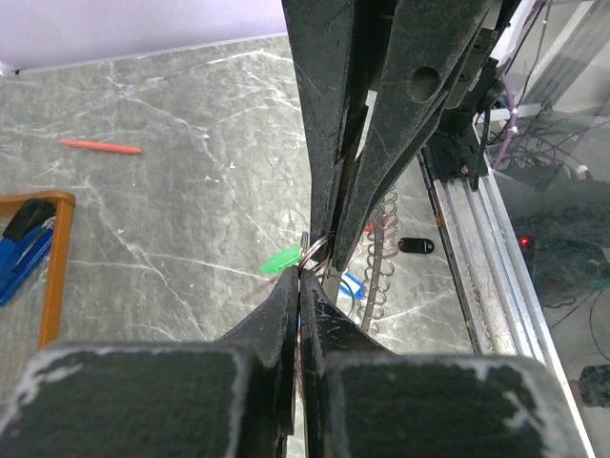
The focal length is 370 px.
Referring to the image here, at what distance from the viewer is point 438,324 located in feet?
1.55

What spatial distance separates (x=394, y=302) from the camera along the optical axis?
48.5 centimetres

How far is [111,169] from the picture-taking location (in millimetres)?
583

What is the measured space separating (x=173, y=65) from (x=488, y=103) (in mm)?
519

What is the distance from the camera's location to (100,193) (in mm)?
568

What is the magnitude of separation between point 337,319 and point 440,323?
424 millimetres

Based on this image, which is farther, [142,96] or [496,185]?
[142,96]

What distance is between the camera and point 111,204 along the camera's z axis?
56.0cm

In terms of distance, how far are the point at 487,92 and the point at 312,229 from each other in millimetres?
420

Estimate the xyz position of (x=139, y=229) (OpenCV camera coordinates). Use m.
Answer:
(-0.240, -0.003, 0.542)

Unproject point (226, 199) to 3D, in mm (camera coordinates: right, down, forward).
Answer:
(-115, -47, 553)

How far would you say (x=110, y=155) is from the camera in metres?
0.59

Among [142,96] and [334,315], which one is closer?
[334,315]

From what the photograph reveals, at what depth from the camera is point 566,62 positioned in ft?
2.71

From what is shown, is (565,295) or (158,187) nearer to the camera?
(565,295)

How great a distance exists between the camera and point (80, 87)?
0.65 m

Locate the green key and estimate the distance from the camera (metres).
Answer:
(281, 260), 0.511 metres

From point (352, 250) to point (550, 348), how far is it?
1.446 feet
